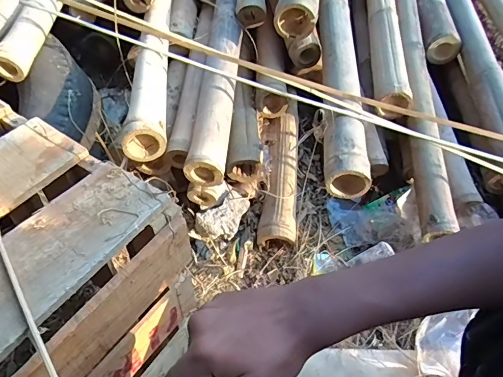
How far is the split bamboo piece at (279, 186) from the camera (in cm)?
86.9
